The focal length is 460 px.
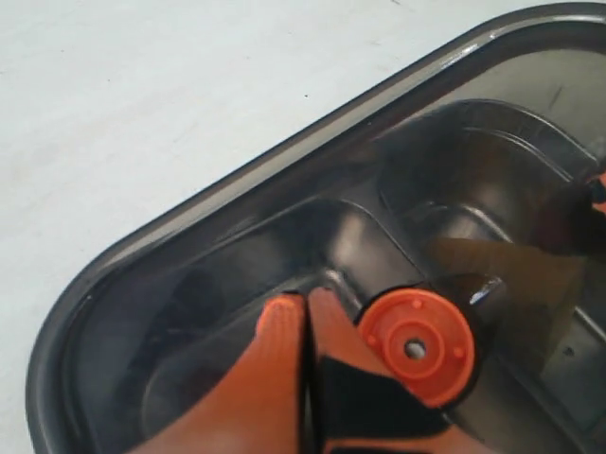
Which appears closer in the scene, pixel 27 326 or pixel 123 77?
pixel 27 326

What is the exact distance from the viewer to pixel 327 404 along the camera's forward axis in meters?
0.071

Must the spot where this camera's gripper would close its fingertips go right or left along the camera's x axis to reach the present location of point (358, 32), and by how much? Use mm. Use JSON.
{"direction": "right", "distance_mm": 34}

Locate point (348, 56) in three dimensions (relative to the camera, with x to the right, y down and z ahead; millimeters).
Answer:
(29, -91, 285)

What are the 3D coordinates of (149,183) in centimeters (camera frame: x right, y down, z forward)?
(-7.3, -1.1, 22.2)

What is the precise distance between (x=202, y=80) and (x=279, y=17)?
7.4 centimetres

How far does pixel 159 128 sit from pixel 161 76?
0.123 feet

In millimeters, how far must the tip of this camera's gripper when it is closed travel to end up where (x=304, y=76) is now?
187

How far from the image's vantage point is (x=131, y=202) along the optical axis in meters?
0.216

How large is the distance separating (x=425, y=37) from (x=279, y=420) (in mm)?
285

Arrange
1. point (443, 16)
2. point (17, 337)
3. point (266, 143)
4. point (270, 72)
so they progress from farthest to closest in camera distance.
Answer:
point (443, 16)
point (270, 72)
point (266, 143)
point (17, 337)

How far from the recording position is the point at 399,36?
30.0 cm

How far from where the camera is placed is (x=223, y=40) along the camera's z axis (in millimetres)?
282

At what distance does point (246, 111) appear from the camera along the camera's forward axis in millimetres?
254

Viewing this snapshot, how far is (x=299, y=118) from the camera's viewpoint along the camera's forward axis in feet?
0.835

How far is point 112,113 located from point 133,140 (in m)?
0.021

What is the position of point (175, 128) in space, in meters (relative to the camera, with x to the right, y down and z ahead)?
(-0.065, -0.040, 0.242)

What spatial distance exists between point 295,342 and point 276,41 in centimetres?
23.4

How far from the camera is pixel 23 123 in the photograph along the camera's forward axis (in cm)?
23.2

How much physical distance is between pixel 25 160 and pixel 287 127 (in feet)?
0.417

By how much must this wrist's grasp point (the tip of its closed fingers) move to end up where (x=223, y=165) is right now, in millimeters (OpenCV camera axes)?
(-41, -52, 113)

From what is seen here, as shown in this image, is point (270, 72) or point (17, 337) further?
point (270, 72)

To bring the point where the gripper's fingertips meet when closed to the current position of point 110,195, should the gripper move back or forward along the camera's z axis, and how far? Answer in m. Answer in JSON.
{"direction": "forward", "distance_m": 0.097}

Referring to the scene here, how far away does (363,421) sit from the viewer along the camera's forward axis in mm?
65

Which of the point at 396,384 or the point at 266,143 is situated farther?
the point at 266,143

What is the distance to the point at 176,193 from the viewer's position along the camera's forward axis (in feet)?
0.725

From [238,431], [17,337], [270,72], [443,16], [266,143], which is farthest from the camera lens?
[443,16]
